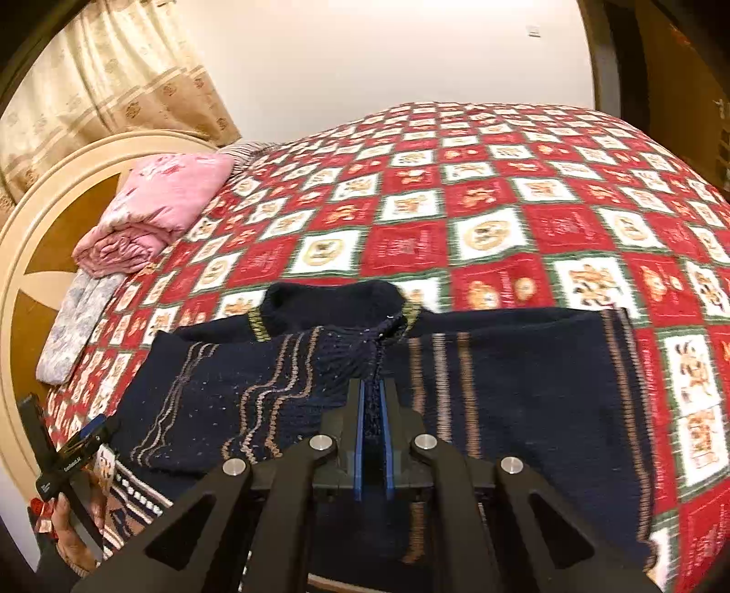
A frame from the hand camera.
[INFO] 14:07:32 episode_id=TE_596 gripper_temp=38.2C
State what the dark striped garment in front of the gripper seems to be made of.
Knitted fabric
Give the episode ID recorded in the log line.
TE_596
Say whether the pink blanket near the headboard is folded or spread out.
Folded
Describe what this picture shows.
A black gripper reaches toward a navy striped sweater lying on a bed with a red and white checkered blanket, while a hand holding another black device shows at the lower left.
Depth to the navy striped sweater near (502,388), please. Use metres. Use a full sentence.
Judging by eye, the navy striped sweater near (502,388) is 0.158 m from the camera.
